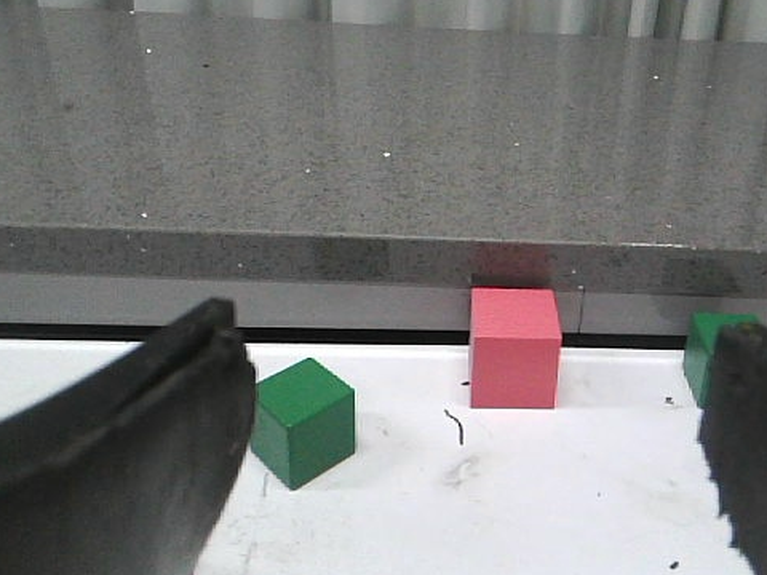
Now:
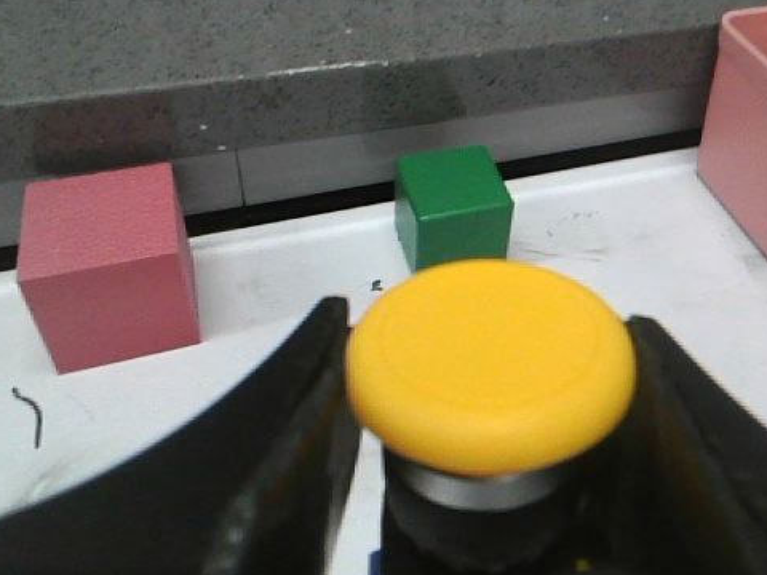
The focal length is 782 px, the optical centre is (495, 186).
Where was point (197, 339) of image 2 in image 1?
[552, 406]
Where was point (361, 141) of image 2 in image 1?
[667, 300]
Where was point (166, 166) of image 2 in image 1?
[550, 291]
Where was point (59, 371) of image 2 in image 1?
[472, 406]
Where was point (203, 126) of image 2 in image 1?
[574, 271]
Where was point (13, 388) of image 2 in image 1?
[445, 410]
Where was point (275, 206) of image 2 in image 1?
[598, 338]
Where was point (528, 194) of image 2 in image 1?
out of view
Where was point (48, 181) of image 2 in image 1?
[484, 288]
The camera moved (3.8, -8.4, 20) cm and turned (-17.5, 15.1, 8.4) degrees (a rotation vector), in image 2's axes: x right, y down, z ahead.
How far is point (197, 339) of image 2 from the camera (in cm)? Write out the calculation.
Match in image 1: (552, 406)
Lens distortion: small
Corrected for the turn = (552, 406) rotated by (17.5, -15.1, -8.4) degrees = (358, 167)
Shift in y = 167 − 339 = -172 px
Pixels from centre = 167 − 186 = -19 px
Depth = (focal length × move down − pixels from centre × move ahead) ÷ shift = (782 × (-8.4) − (-19) × 20) ÷ (-172) = (-6568.8 − (-380)) ÷ (-172) = -6188.8 ÷ (-172) = 36.0 cm
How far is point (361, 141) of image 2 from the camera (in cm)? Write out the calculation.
Match in image 1: (667, 300)
Lens distortion: small
Corrected for the turn = (667, 300) rotated by (17.5, -15.1, -8.4) degrees = (455, 48)
Shift in x = 455 − 361 = 94 px
Pixels from centre = 455 − 495 = -40 px
Depth = (focal length × move right − pixels from centre × move ahead) ÷ shift = (782 × 3.8 − (-40) × 20) ÷ 94 = (2971.6 − (-800)) ÷ 94 = 3771.6 ÷ 94 = 40.1 cm
